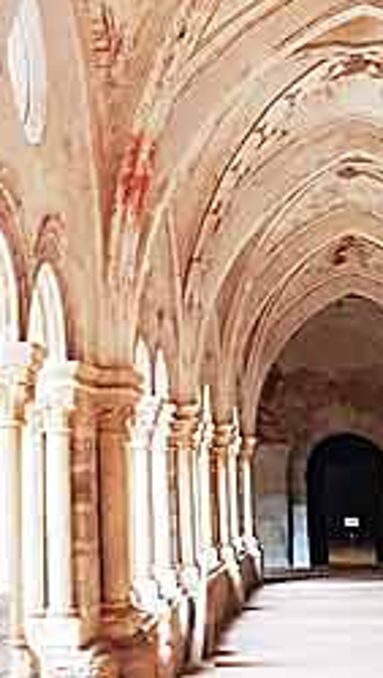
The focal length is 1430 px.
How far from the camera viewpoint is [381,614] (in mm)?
18726

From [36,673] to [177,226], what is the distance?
7.37 m

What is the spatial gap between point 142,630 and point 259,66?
163 inches

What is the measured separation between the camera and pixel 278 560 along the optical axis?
1229 inches

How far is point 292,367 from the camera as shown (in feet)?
102

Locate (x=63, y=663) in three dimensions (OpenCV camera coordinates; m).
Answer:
(-0.75, 1.89, 8.47)

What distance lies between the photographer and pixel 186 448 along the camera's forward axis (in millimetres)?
15101

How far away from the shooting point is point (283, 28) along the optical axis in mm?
10462

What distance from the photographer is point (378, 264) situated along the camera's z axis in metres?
24.5

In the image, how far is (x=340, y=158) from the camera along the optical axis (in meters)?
16.7

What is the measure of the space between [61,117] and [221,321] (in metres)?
11.8

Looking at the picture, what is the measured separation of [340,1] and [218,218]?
463 cm

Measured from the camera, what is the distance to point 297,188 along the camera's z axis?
1744cm

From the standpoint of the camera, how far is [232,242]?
52.8 feet

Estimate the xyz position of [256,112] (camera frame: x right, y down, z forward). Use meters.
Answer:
(0.62, -2.13, 13.35)

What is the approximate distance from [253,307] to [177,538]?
8.04 m

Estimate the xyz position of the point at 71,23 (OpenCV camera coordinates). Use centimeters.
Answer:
(-74, -197, 875)

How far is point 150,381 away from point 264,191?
12.6 feet
